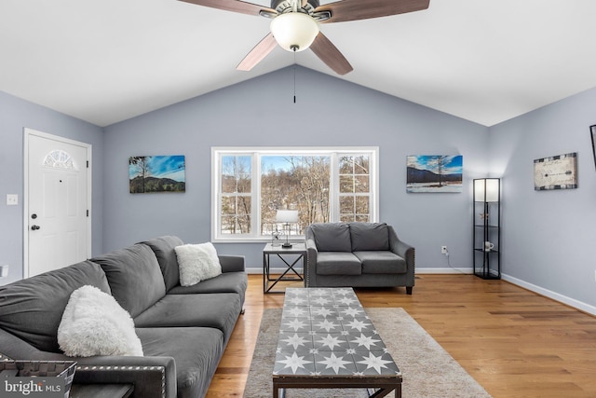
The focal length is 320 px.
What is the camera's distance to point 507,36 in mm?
2930

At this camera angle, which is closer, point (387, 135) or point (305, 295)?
point (305, 295)

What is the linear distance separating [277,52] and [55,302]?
3.91 meters

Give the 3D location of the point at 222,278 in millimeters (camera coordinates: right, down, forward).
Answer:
(-743, 775, 3154)

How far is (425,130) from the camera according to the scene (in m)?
5.11

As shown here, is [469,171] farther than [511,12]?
Yes

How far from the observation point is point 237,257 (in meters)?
3.49

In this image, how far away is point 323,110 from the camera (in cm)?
510

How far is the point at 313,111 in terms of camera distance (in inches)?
201

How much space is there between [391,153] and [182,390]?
4.47 metres

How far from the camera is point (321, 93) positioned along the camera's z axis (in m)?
5.11

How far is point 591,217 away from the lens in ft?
11.0

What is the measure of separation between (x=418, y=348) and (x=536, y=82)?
10.3 ft

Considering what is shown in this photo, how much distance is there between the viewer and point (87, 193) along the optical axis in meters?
4.71

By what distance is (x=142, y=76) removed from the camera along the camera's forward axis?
12.9ft

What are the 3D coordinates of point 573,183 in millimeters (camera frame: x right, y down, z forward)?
(3027, -174, 3545)

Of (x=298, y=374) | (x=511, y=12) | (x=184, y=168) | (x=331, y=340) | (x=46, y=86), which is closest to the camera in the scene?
(x=298, y=374)

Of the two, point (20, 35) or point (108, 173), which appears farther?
point (108, 173)

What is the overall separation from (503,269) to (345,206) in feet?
8.33

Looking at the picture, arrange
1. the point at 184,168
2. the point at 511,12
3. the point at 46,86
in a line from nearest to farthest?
the point at 511,12 < the point at 46,86 < the point at 184,168

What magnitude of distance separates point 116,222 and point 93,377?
434cm

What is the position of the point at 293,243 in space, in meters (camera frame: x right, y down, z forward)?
(-0.06, 0.68, 4.87)

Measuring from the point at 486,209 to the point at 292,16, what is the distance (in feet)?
14.6
